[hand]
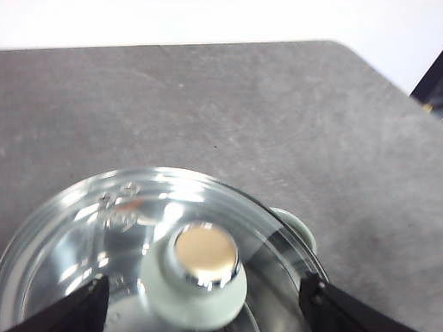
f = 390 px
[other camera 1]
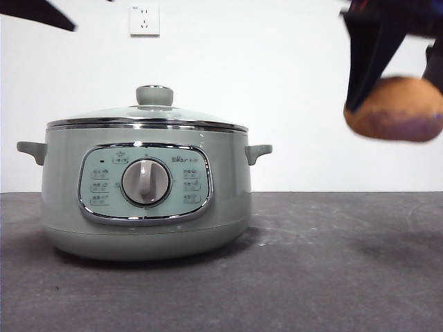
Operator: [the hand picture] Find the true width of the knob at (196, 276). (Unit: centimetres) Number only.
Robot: 6.1
